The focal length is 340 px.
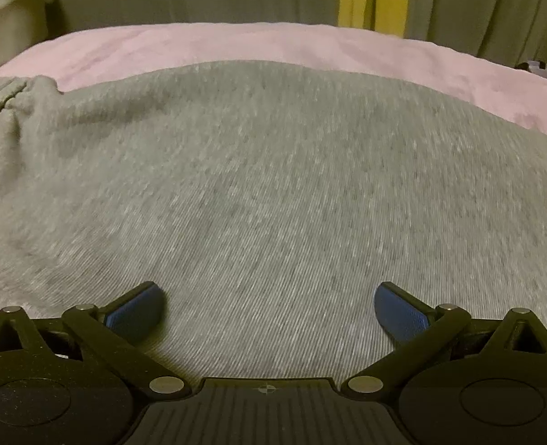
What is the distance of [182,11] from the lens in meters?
1.12

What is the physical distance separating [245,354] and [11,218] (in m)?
0.17

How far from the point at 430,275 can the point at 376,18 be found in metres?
1.18

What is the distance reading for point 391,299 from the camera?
0.406 feet

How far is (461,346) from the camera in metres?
0.08

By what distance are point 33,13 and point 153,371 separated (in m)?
1.58

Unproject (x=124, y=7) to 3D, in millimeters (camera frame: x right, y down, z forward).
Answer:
(-634, -906, 1123)

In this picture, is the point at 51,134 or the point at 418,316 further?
the point at 51,134

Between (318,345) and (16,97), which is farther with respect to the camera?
(16,97)

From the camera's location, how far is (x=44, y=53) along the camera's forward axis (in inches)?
19.06

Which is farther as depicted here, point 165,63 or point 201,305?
point 165,63

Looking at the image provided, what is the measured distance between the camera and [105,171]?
19.9cm

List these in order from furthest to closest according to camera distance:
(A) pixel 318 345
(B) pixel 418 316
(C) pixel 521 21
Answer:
(C) pixel 521 21 > (A) pixel 318 345 > (B) pixel 418 316

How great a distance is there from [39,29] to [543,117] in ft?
5.59

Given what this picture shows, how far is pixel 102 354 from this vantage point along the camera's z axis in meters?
0.07

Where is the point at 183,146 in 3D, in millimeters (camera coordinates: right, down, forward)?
(-58, -49, 209)

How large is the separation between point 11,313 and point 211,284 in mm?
98

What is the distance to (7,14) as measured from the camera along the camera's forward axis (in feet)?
2.63

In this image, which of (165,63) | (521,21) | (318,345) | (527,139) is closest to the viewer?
(318,345)

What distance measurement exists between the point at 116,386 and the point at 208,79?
0.22 metres

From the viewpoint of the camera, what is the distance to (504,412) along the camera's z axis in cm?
4.6

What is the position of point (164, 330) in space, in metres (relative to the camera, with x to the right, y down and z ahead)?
(-0.049, 0.050, 0.144)

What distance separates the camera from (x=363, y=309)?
0.15m
